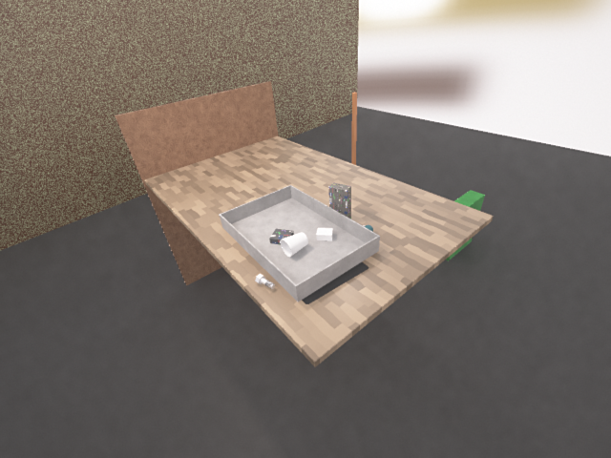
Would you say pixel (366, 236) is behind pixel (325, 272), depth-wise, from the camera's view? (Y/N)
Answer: Y
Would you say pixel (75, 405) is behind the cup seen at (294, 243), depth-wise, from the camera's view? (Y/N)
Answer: Y
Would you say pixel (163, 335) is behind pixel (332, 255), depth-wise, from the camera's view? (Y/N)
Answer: Y
